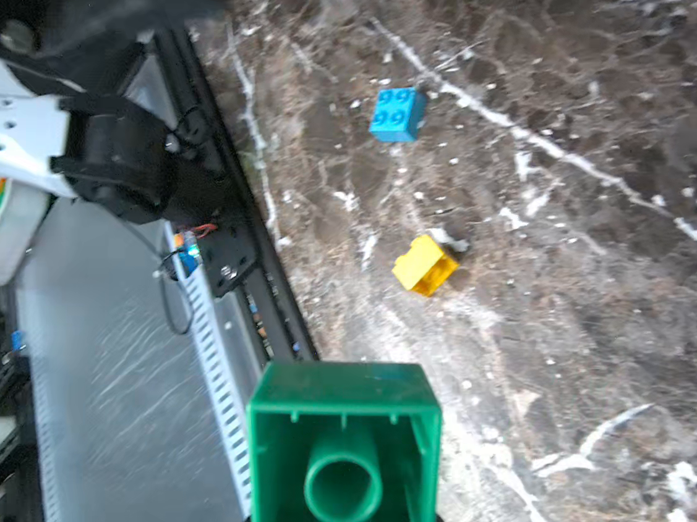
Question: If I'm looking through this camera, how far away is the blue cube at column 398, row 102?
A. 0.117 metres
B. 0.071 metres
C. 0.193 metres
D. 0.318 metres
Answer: D

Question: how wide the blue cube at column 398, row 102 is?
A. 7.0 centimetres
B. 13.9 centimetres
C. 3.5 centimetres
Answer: C

